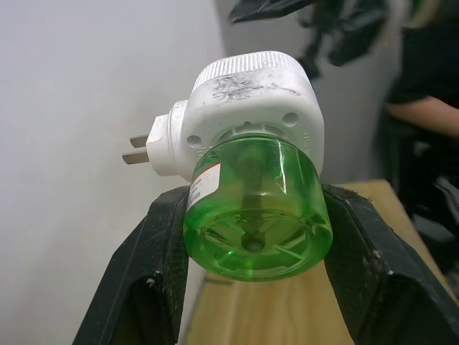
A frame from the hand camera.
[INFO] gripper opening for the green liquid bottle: 38 mm
